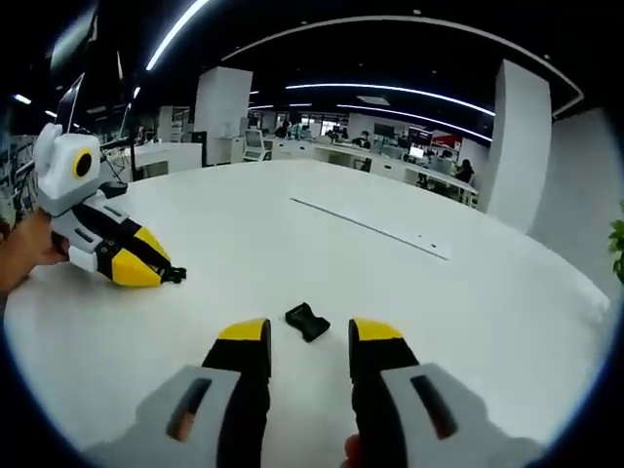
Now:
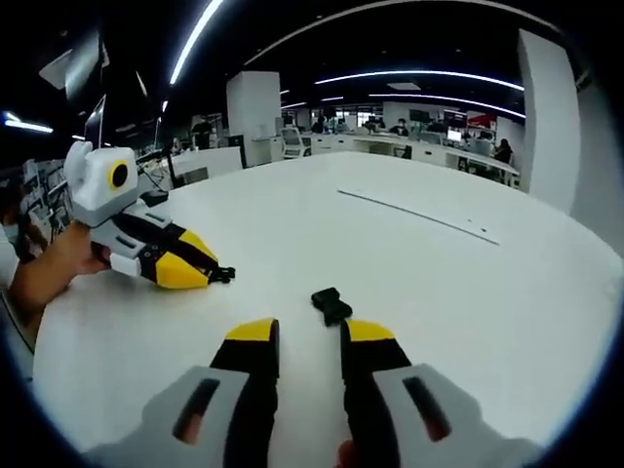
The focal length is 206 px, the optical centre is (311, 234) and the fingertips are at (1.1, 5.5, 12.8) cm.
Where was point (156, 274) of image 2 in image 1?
[112, 270]
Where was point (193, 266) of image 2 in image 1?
[147, 264]
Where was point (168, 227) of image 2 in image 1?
[124, 222]
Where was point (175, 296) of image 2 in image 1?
[129, 294]
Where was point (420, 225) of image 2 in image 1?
[372, 239]
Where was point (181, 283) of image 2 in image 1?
[135, 281]
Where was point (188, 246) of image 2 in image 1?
[143, 243]
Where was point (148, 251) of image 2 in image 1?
[105, 246]
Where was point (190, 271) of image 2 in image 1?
[144, 269]
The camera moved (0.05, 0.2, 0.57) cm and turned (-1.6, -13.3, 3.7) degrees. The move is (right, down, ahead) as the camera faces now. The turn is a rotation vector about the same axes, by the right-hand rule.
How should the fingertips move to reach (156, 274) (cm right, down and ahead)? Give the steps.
In image 1: (112, 270)
Lens distortion: too large to triangulate
Estimated depth: about 13.8 cm
Right of the camera: about -13.4 cm
Down from the camera: about 3.5 cm
From the fingertips = (right, down, depth) - fingertips = (-13.4, 3.5, 13.8) - (1.1, 5.5, 12.8) = (-14.5, -2.0, 1.0) cm
Would the fingertips close on that exact spot? no
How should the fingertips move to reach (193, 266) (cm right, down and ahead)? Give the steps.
In image 1: (147, 264)
Lens distortion: too large to triangulate
Estimated depth: about 17.6 cm
Right of the camera: about -11.6 cm
Down from the camera: about 3.2 cm
From the fingertips = (right, down, depth) - fingertips = (-11.6, 3.2, 17.6) - (1.1, 5.5, 12.8) = (-12.7, -2.3, 4.8) cm
Would the fingertips close on that exact spot? no
